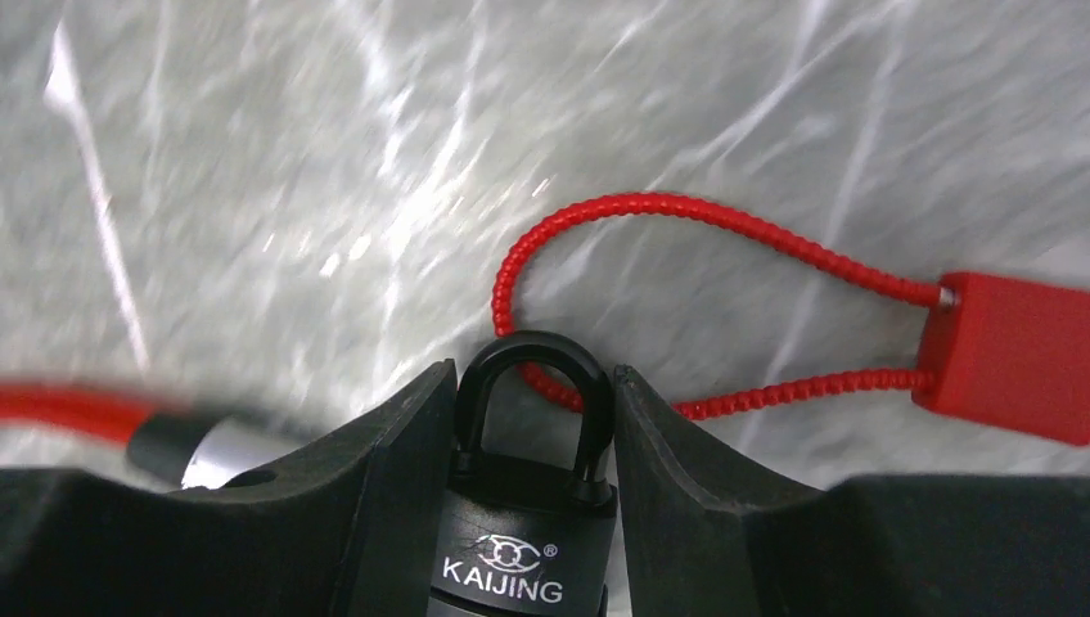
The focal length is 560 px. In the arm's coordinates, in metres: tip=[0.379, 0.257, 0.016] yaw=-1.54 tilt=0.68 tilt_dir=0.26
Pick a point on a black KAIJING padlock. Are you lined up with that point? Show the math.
Black KAIJING padlock: at (516, 541)
Spot straight below the gripper: (536, 371)
Error right in the picture: about -0.001 m
Error up in the picture: about -0.038 m
Picture right, in the arm's axes = (cos(yaw), sin(yaw)) = (cos(-1.54), sin(-1.54)) = (0.031, -1.000)
Picture up, in the arm's axes = (-sin(yaw), cos(yaw)) = (1.000, 0.031)
Move = error right * picture right + error up * picture up = -0.001 * (0.031, -1.000) + (-0.038) * (1.000, 0.031) = (-0.038, 0.000) m
Goal = tip + move = (0.379, 0.257) + (-0.038, 0.000) = (0.341, 0.257) m
Length of the move = sqrt((-0.038)^2 + 0.000^2) = 0.038 m
Lined up (within 0.02 m)? 0.038 >= 0.02, so no
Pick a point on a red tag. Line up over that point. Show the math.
Red tag: at (1009, 359)
Spot straight below the gripper: (536, 371)
Error right in the picture: about 0.113 m
Error up in the picture: about 0.010 m
Picture right, in the arm's axes = (cos(yaw), sin(yaw)) = (cos(-1.54), sin(-1.54)) = (0.031, -1.000)
Picture up, in the arm's axes = (-sin(yaw), cos(yaw)) = (1.000, 0.031)
Move = error right * picture right + error up * picture up = 0.113 * (0.031, -1.000) + 0.010 * (1.000, 0.031) = (0.014, -0.113) m
Goal = tip + move = (0.379, 0.257) + (0.014, -0.113) = (0.393, 0.144) m
Length of the move = sqrt(0.014^2 + (-0.113)^2) = 0.114 m
Lined up before moving (within 0.02 m)? 0.114 >= 0.02, so no
